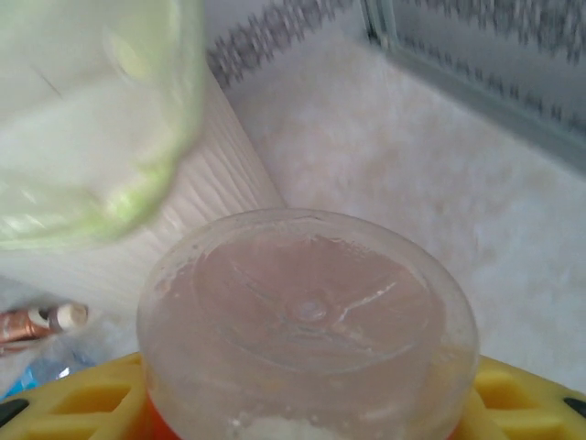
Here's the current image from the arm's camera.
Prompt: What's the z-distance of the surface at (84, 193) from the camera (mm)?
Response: 196 millimetres

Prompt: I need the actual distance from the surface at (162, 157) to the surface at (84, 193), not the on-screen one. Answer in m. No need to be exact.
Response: 0.05 metres

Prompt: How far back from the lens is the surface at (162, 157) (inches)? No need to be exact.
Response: 9 inches

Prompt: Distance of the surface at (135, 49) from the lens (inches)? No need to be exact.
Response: 7 inches

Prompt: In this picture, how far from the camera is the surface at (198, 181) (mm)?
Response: 254 millimetres

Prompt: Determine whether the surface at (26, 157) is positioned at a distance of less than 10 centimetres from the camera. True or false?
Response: false

